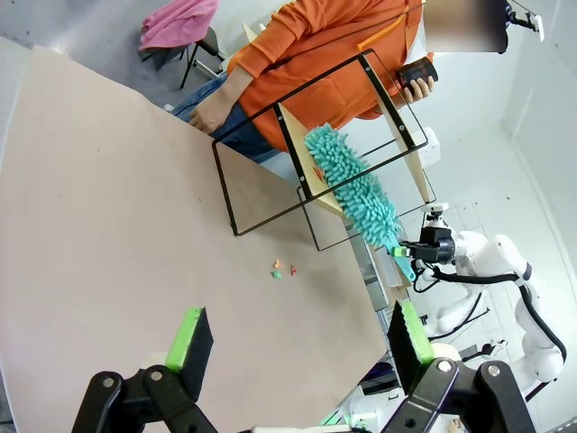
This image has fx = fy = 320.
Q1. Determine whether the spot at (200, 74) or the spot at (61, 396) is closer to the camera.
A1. the spot at (61, 396)

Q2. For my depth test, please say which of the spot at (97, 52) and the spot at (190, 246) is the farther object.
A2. the spot at (97, 52)

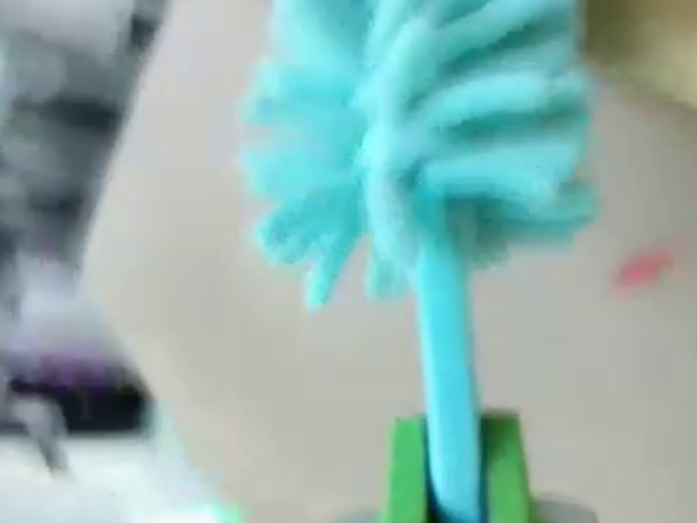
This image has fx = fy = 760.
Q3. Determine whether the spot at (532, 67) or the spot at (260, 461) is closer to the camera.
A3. the spot at (532, 67)

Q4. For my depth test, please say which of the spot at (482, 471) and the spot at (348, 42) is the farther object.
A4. the spot at (348, 42)

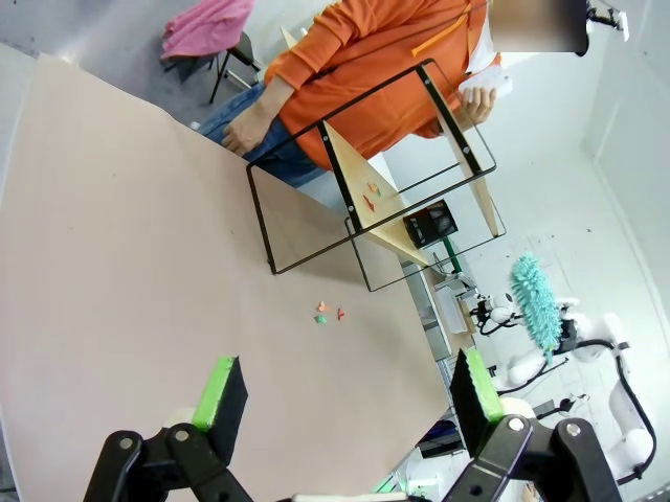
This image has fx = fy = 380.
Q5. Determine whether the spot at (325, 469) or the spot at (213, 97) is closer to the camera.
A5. the spot at (325, 469)

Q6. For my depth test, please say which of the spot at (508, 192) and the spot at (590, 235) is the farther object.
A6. the spot at (508, 192)

